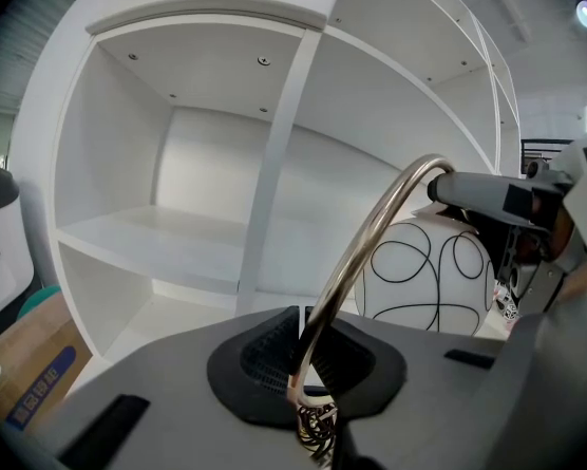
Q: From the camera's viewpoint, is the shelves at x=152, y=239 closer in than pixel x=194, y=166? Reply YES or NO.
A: YES
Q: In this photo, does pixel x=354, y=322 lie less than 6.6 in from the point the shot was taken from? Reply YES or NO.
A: YES
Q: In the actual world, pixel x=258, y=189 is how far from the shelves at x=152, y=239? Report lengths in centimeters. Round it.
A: 16 cm
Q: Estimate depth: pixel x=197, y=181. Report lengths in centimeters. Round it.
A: 31 cm
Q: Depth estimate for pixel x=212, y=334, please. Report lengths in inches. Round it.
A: 3 in
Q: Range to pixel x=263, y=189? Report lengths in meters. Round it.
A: 0.11 m
